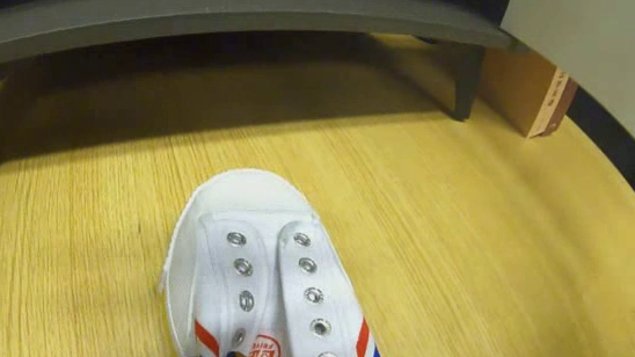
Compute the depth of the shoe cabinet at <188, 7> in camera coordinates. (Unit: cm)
18.6 cm

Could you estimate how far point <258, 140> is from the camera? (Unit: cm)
30.1 cm

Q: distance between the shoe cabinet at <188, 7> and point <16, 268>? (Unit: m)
0.215 m

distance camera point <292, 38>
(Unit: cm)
45.4 cm

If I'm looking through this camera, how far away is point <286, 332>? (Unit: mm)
145 mm

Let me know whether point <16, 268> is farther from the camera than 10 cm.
yes

